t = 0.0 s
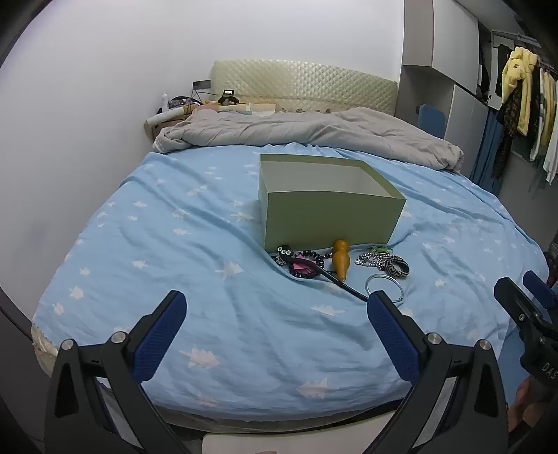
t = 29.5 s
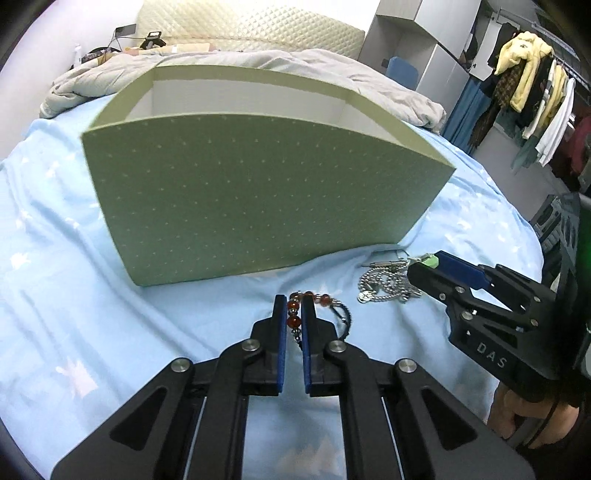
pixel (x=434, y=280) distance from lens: 0.136 metres
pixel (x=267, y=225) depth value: 0.124 metres
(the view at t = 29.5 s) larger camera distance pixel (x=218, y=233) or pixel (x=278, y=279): pixel (x=278, y=279)
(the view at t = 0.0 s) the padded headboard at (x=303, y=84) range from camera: 1.536 metres
